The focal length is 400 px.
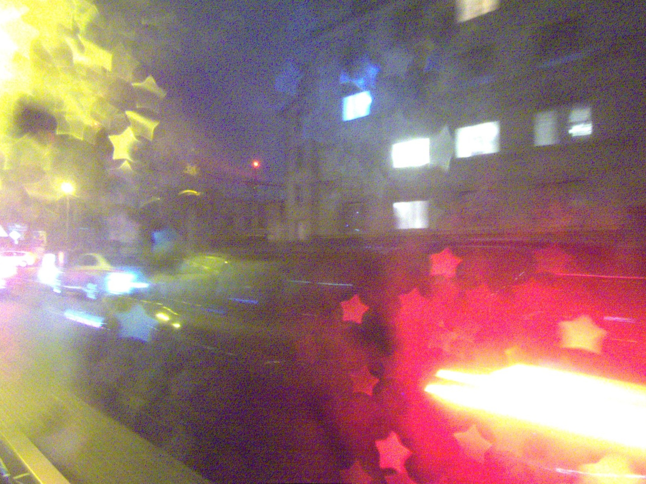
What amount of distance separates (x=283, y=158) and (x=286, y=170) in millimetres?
1221

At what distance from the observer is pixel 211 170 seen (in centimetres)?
1716

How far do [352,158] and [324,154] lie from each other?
1.68 metres

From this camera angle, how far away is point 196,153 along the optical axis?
56.6 ft

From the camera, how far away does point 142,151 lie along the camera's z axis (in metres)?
25.8

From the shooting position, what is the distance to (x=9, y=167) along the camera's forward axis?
802 inches

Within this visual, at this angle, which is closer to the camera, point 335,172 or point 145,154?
point 335,172

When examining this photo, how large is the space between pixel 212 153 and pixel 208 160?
0.51 meters

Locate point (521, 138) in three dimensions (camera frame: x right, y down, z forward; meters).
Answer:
(7.92, -4.03, 16.47)

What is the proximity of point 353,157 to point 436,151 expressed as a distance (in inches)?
188

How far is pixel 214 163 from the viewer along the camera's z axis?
18002 millimetres

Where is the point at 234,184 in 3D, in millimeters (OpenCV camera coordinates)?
(-3708, -2318, 16576)

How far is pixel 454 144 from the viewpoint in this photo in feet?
59.5

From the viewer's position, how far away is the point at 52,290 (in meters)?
13.0

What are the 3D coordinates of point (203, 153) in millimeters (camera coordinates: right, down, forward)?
(-5081, -3636, 16801)

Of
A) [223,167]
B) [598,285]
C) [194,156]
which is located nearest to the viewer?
[598,285]

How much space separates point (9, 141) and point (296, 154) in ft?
64.3

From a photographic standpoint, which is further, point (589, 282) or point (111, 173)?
point (111, 173)

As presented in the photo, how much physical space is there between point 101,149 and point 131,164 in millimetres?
1763

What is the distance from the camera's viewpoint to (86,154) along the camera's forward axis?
82.0ft

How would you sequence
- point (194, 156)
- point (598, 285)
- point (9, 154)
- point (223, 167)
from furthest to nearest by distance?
point (9, 154) → point (223, 167) → point (194, 156) → point (598, 285)

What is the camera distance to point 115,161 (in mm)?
25882

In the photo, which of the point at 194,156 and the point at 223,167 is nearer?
the point at 194,156
